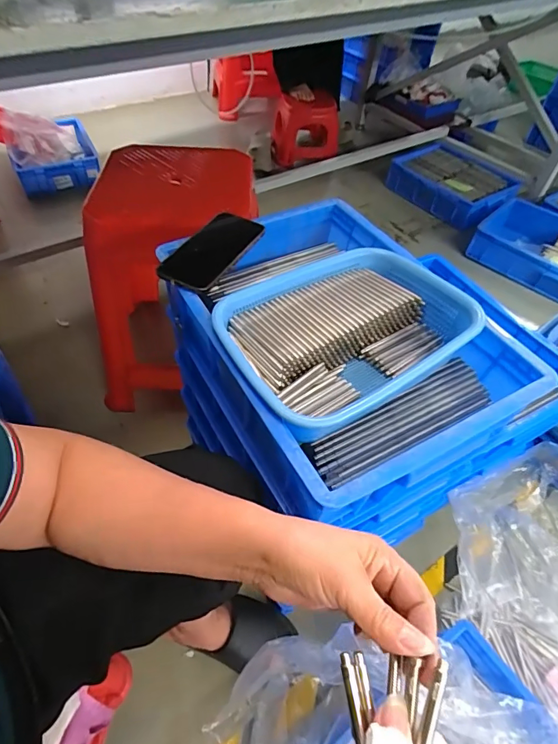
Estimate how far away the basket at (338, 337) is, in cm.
50.5
